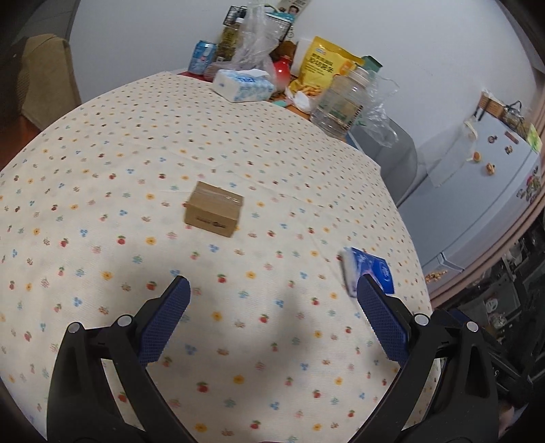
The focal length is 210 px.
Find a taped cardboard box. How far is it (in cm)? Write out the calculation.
Pixel: (213, 208)
Edges: (188, 200), (239, 217)
Size in the image = √((239 − 188)² + (217 − 200)²) = 54 px
Physical size ≈ 4.6 cm
Distance from the camera = focal length × physical size / size in the image = 210 × 4.6 / 54 = 17.9 cm
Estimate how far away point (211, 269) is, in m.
0.162
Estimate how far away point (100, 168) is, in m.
0.165
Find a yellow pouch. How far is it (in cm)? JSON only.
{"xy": [324, 60], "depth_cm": 59.0}
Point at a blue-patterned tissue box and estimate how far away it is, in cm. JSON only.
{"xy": [233, 85], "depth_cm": 39.3}
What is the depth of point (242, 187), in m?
0.242
